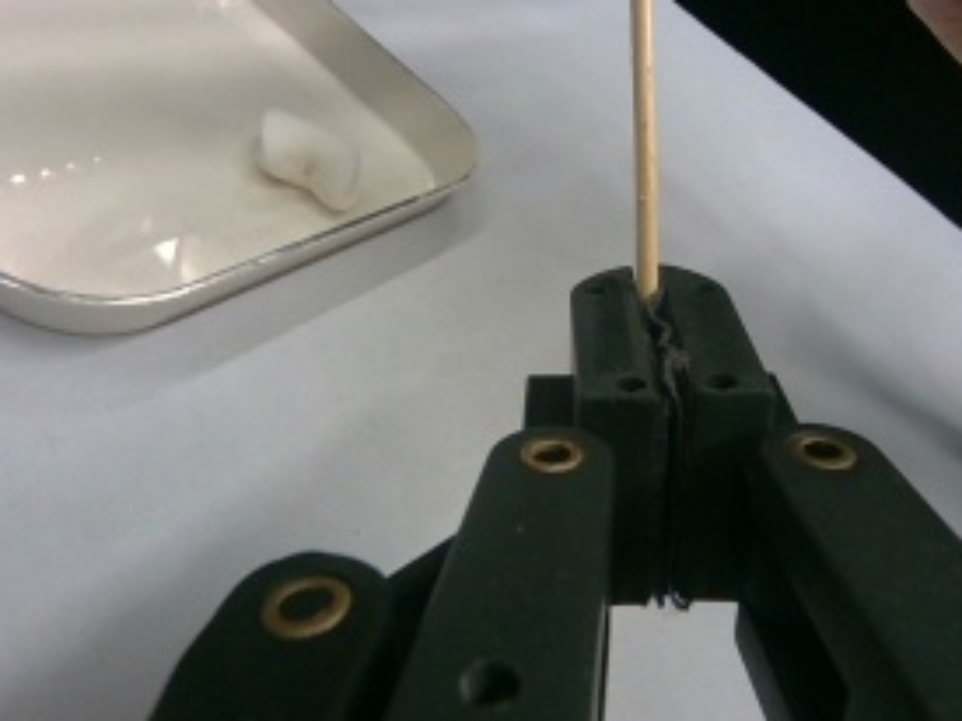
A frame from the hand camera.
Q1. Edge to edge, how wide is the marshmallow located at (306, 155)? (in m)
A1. 0.032 m

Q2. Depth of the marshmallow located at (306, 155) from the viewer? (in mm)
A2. 231 mm

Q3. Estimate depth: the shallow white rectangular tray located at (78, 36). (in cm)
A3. 21.9 cm

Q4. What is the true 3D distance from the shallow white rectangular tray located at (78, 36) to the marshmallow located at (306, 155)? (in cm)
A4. 7.1 cm

